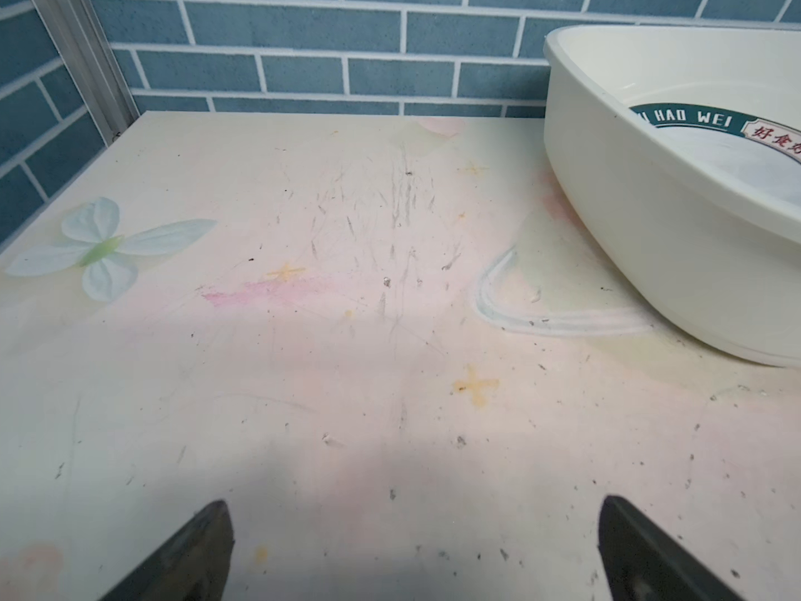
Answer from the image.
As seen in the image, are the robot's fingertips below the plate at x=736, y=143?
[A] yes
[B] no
[A]

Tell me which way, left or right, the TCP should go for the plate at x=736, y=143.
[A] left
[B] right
[B]

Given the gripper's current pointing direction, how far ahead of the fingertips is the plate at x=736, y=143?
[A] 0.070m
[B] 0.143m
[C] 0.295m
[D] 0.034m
[C]

